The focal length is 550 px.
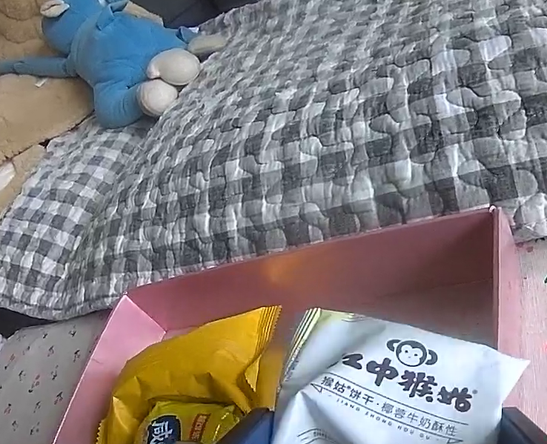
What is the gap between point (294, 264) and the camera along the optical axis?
0.964 ft

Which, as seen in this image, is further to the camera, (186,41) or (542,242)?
(186,41)

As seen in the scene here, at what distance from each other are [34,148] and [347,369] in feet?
2.34

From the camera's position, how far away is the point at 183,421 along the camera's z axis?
0.804ft

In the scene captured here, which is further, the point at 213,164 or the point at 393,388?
the point at 213,164

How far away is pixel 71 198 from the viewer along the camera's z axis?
58.4cm

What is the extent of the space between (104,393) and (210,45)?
0.47 m

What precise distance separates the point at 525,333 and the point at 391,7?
0.34m

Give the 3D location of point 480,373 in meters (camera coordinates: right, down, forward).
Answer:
(0.052, 0.038, 0.129)

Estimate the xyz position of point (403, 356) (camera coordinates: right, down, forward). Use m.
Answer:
(0.033, 0.035, 0.137)

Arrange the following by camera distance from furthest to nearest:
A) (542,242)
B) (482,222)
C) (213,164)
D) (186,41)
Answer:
1. (186,41)
2. (213,164)
3. (542,242)
4. (482,222)

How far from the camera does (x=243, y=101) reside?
0.44m

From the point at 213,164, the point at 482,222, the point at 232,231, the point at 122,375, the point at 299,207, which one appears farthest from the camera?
the point at 213,164

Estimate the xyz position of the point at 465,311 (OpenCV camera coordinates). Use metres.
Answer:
(0.091, 0.042, 0.249)

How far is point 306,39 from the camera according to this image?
0.51 metres

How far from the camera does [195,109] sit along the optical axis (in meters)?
0.51

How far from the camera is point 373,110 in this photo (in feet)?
1.06

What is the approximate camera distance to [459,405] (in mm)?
124

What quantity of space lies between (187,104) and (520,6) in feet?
1.16

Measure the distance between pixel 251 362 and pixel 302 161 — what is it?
129 millimetres

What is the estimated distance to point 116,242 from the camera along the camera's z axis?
43.9cm

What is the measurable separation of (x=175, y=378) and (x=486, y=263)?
0.17m

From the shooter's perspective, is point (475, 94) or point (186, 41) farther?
point (186, 41)
